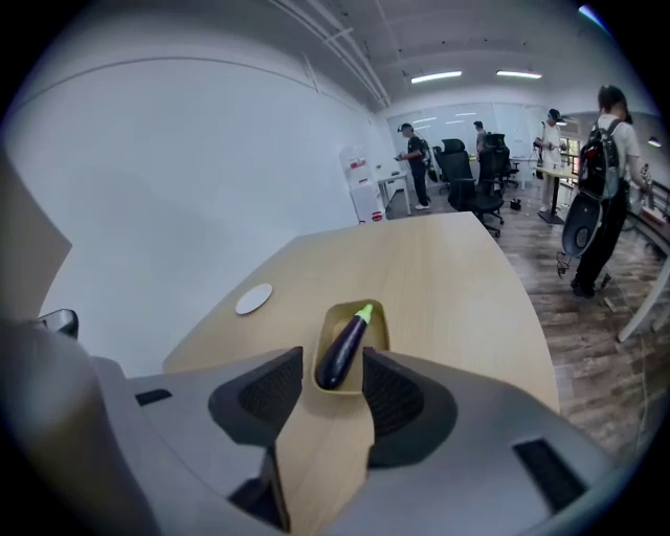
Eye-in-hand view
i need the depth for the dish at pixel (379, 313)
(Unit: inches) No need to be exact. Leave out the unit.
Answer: 11
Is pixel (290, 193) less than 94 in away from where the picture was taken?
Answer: Yes.
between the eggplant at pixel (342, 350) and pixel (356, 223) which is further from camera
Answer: pixel (356, 223)
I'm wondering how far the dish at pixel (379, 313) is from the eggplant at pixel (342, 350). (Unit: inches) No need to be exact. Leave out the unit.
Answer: 4
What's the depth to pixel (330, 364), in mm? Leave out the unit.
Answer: 210
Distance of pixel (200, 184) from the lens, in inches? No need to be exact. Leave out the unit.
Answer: 21
